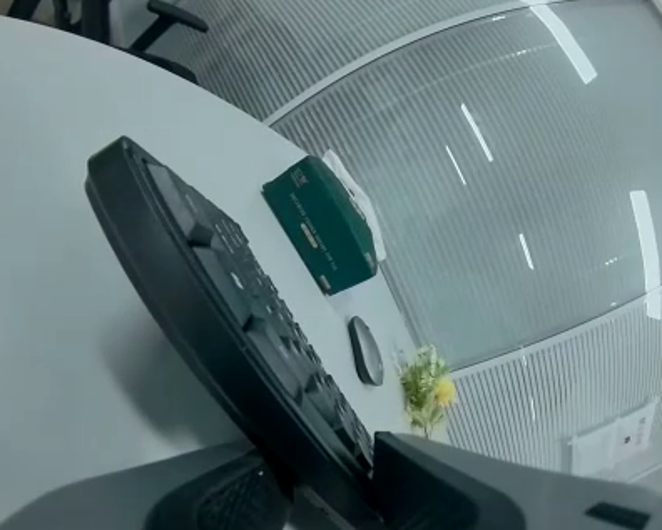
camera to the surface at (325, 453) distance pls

2.6 in.

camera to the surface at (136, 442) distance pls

2.8 in.

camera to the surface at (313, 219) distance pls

11.3 in.

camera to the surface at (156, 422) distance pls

3.2 in.

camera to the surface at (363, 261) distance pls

11.5 in.

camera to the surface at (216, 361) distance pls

2.4 in.

